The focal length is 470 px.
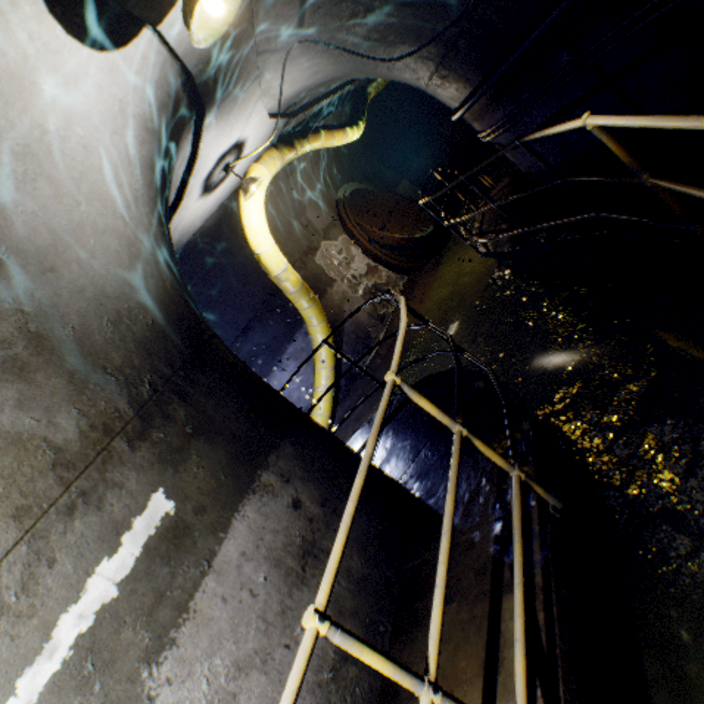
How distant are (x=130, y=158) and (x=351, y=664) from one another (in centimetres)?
377

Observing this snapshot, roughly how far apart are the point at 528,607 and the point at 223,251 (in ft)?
25.6

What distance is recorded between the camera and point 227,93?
4.89m

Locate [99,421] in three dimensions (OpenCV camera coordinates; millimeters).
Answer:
(-1478, 397, 2872)

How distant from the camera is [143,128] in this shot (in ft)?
11.9

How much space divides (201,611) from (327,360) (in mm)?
6744

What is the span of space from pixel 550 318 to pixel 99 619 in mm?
5727

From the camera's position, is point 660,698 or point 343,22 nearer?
point 660,698

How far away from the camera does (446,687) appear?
2.66m

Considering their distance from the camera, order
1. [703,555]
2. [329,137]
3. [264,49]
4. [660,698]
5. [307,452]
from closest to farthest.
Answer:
[660,698] < [703,555] < [307,452] < [264,49] < [329,137]

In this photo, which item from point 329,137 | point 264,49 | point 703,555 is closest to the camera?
point 703,555

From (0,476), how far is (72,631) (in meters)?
0.82

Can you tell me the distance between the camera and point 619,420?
412cm

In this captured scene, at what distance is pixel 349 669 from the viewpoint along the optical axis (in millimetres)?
3076

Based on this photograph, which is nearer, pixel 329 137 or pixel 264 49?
pixel 264 49

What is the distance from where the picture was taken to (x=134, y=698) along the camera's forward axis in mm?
2413

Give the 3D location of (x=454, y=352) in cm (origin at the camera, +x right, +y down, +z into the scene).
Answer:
(77, -1, 348)

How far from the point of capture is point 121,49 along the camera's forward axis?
3.03 meters

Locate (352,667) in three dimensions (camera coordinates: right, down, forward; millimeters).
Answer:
(14, 1961, 3091)

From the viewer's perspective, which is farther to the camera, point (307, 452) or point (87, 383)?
point (307, 452)

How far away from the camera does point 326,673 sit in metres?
2.98

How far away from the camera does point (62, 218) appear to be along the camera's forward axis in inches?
112

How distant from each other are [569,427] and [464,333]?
427cm
